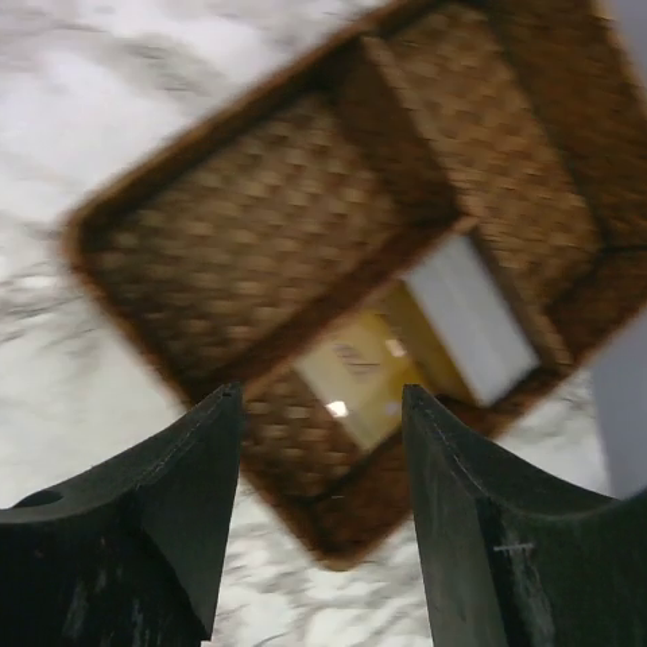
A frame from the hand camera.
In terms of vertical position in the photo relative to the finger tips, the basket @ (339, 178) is further up.
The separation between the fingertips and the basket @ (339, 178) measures 17.8 centimeters.
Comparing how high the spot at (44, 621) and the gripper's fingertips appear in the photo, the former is lower.
